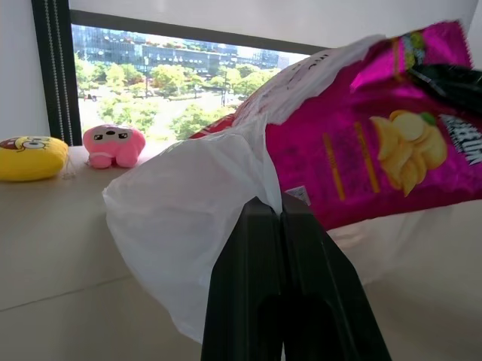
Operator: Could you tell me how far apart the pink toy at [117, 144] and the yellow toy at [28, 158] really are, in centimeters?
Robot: 13 cm.
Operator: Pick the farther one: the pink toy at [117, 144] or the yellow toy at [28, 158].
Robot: The pink toy.
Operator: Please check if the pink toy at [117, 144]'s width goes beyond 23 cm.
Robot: Nope.
